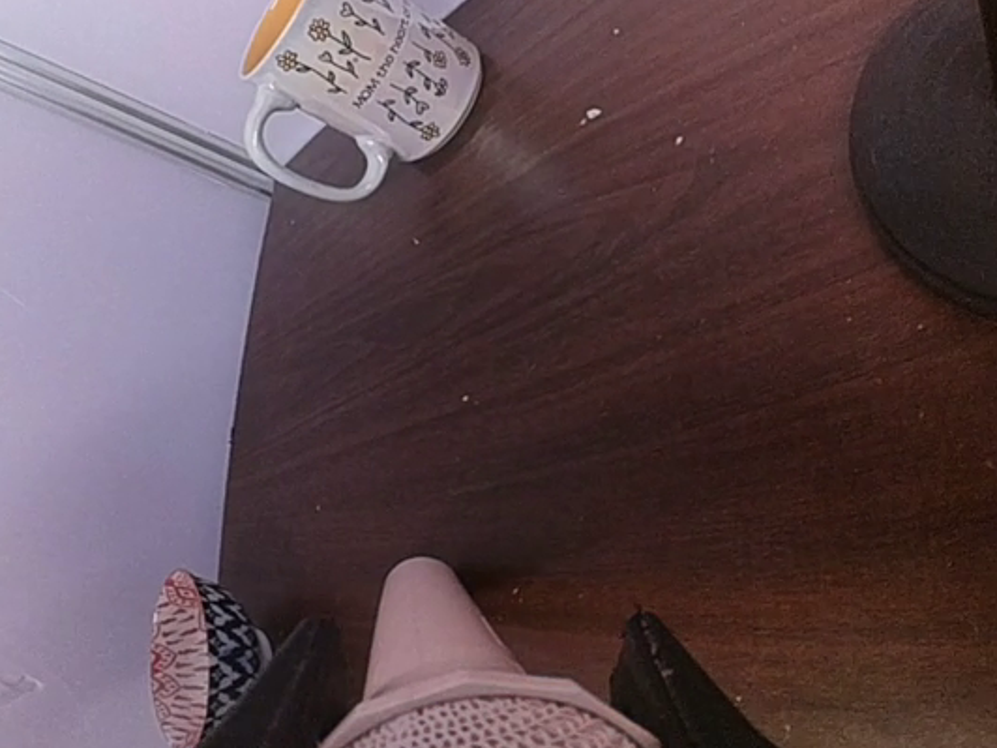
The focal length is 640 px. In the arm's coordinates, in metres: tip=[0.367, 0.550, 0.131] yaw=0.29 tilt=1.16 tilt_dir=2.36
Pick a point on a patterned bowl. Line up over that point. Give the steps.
Patterned bowl: at (208, 653)
Going straight down, the gripper lands at: (762, 618)
Error right in the image: about -0.265 m
Error up in the image: about -0.015 m
Image right, in the arm's axes = (cos(yaw), sin(yaw)) = (cos(0.29), sin(0.29)) = (0.958, 0.286)
Image up, in the arm's axes = (-sin(yaw), cos(yaw)) = (-0.286, 0.958)
Move = error right * image right + error up * image up = -0.265 * (0.958, 0.286) + (-0.015) * (-0.286, 0.958) = (-0.250, -0.090) m
Target = tip + move = (0.367, 0.550) + (-0.250, -0.090) = (0.117, 0.460) m
Length of the move = sqrt((-0.250)^2 + (-0.090)^2) = 0.266 m
Lined up to begin with (within 0.02 m)? 0.266 >= 0.02, so no
